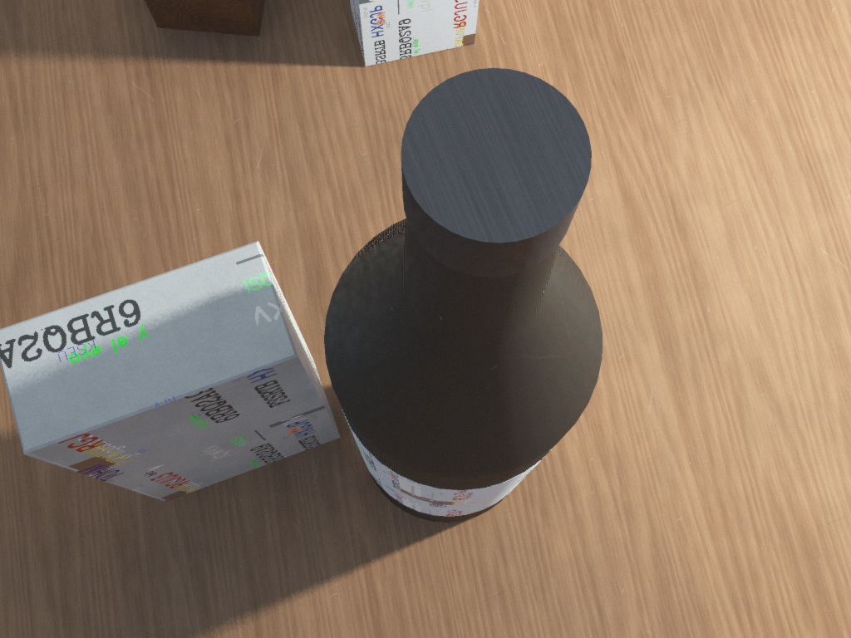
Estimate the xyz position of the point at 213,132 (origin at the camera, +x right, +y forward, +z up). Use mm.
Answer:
(-106, 481, 94)

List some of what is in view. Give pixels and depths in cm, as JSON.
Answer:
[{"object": "bottle", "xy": [469, 301], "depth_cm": 17.9}]

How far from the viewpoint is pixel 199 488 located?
43.1cm

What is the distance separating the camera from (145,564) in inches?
16.73

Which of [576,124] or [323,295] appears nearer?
[576,124]

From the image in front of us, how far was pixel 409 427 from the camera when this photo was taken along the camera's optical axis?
0.784ft

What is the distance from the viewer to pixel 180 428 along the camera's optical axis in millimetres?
315

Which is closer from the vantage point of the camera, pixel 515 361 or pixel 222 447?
pixel 515 361

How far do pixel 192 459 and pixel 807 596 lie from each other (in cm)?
27.2

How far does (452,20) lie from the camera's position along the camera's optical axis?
470mm

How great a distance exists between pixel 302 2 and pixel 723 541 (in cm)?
33.8

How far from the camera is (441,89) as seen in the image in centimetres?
15.4

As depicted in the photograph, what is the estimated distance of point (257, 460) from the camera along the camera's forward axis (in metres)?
0.42

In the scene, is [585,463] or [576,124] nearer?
[576,124]

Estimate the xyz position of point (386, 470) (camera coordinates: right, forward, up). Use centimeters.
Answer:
(-1.2, 30.0, -4.7)

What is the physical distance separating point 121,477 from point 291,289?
13.8 centimetres

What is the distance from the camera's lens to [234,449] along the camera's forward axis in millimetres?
380

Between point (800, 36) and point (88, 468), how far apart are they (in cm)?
40.6
